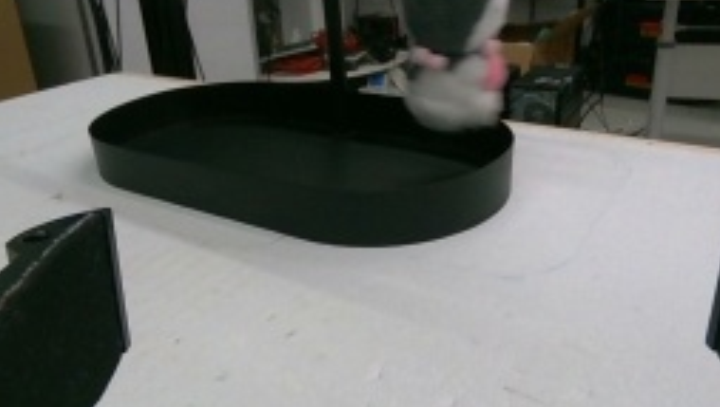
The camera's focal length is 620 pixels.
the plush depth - 0.35 m.
